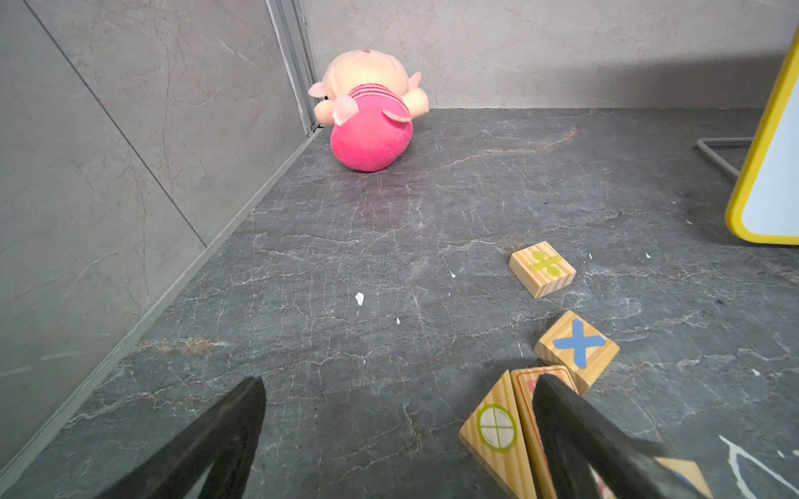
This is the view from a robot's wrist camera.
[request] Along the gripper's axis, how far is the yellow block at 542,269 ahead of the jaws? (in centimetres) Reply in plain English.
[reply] About 9.7 cm along the axis.
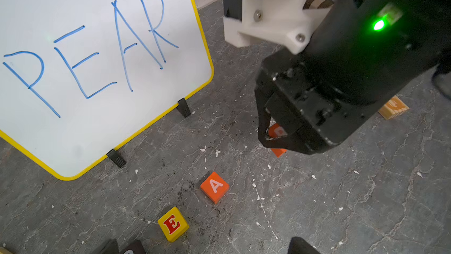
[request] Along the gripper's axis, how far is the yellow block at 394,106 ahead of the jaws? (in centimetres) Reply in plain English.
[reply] About 21.6 cm along the axis.
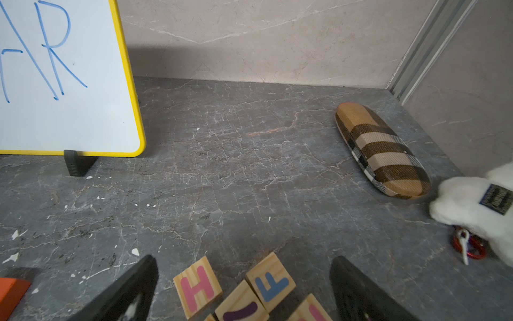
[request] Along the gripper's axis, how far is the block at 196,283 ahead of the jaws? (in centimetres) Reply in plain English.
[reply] About 2.5 cm along the axis.
